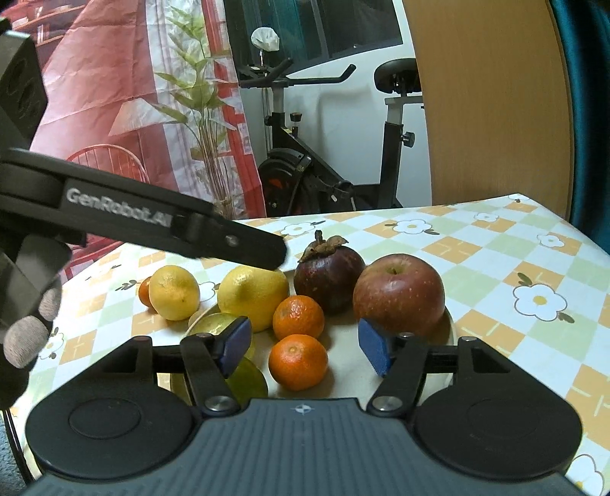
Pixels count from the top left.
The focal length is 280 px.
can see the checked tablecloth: Yes.
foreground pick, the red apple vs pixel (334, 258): The red apple.
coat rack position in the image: Not in view.
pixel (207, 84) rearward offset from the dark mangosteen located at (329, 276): 0.793 m.
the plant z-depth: 1.025 m.
